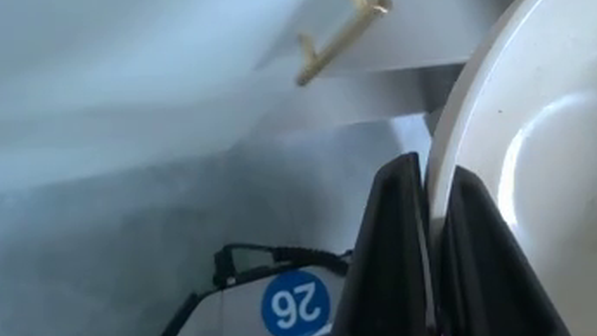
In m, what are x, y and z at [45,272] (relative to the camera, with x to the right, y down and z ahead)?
(-0.351, 0.150, 0.849)

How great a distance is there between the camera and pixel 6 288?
83.1cm

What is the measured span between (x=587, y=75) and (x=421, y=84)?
0.860 m

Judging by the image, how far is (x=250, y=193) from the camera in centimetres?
96.4

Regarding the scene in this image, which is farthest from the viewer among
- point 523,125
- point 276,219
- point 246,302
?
point 276,219

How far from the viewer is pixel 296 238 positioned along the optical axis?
0.993m

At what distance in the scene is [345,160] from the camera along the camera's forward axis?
1.032 metres

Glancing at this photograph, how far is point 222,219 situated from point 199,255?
0.068m

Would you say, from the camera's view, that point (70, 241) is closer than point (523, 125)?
No

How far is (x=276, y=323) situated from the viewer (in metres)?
0.715

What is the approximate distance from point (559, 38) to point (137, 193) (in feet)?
2.653

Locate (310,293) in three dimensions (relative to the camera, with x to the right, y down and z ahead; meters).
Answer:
(0.017, 0.164, 0.733)

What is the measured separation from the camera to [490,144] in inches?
6.49

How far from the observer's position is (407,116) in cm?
108.0

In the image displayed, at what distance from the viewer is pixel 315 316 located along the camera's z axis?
73.1 centimetres

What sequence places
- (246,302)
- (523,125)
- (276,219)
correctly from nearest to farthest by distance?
(523,125)
(246,302)
(276,219)

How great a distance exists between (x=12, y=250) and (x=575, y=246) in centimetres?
81.8

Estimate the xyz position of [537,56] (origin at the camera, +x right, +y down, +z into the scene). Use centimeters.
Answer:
(6.8, -3.2, 15.6)

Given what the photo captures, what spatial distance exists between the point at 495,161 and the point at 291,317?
58.9cm

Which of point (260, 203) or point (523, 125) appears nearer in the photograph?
point (523, 125)

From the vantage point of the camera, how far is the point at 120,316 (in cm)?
87.8

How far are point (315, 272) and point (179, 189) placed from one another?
0.290 meters

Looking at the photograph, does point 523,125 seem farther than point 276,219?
No
